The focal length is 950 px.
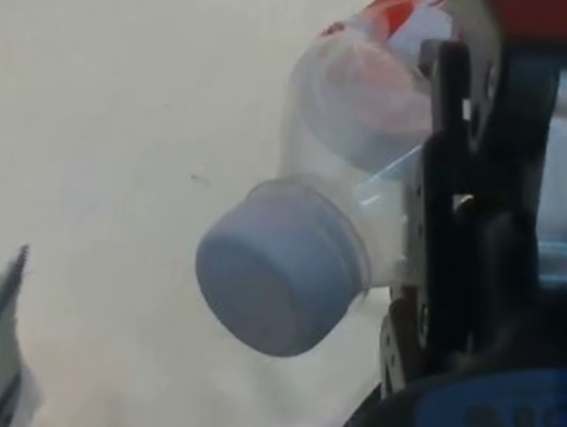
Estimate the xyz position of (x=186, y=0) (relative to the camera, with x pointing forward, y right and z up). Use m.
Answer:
(0.465, -0.046, 0.102)

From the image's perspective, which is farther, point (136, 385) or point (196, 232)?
point (136, 385)

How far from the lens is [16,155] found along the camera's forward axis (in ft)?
1.599

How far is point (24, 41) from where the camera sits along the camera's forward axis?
440 millimetres

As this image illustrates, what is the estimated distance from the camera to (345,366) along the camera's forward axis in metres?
0.834

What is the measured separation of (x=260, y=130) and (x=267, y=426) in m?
0.377

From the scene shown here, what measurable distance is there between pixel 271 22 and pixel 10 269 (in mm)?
202

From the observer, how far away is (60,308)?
59.1 cm

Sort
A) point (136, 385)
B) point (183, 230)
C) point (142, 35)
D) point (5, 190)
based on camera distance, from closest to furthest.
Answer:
point (142, 35)
point (5, 190)
point (183, 230)
point (136, 385)

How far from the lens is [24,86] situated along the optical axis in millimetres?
458

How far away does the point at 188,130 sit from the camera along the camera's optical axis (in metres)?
0.530

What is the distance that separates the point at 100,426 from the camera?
71.3 cm

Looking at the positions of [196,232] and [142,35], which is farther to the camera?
[196,232]

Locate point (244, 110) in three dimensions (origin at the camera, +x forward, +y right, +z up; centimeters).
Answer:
(53.8, -2.2, 5.8)

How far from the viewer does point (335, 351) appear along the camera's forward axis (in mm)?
802

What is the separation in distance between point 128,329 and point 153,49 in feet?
0.756

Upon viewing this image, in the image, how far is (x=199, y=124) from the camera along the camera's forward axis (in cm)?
53.0

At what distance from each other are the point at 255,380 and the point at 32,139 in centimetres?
35.3

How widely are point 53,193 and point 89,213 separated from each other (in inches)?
1.16

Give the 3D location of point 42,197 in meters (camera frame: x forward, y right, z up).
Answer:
(0.516, -0.128, 0.008)

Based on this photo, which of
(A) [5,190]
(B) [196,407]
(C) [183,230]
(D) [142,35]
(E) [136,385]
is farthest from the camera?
(B) [196,407]

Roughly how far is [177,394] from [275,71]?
12.16 inches
